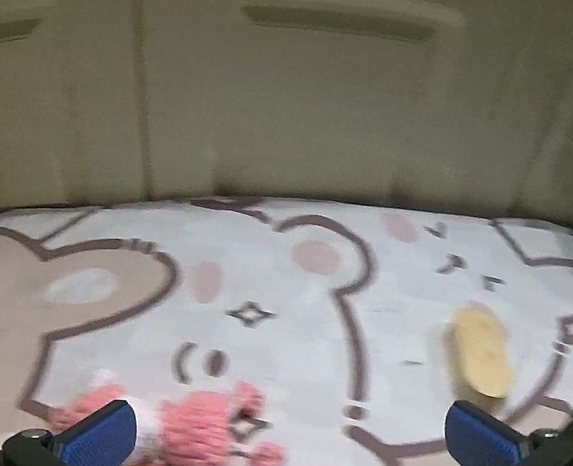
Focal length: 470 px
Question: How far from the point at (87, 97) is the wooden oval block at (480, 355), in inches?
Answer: approximately 16.3 inches

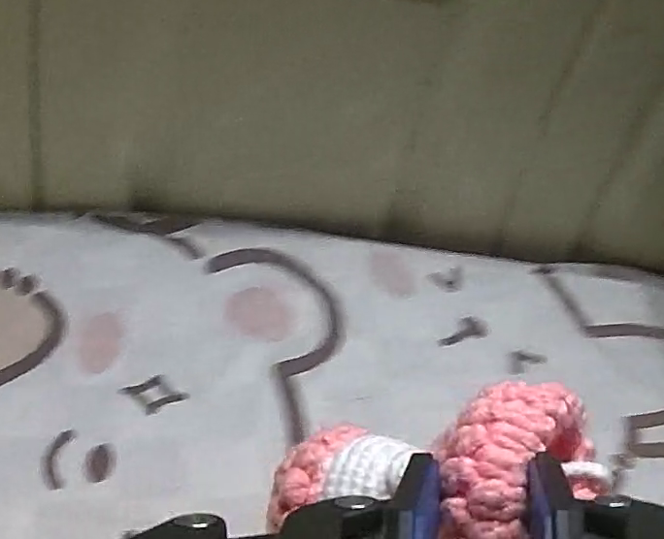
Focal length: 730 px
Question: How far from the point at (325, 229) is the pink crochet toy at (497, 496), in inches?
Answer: approximately 16.5 inches

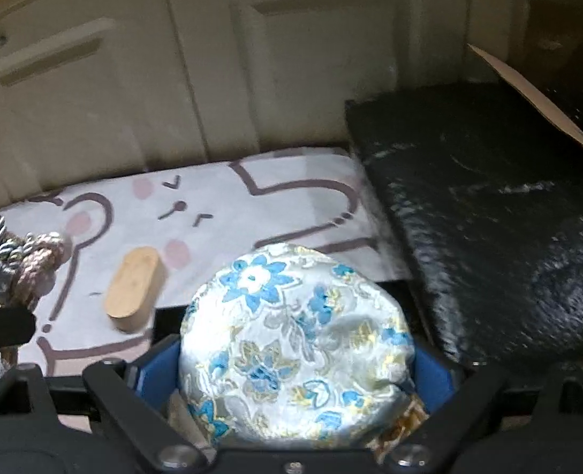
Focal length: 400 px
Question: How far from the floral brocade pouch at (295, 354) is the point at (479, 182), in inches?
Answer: approximately 11.1 inches

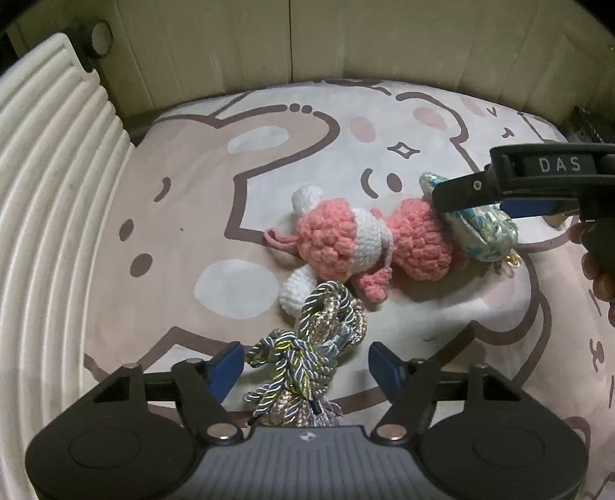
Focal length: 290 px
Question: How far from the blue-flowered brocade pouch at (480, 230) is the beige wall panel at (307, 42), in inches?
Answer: approximately 12.2 inches

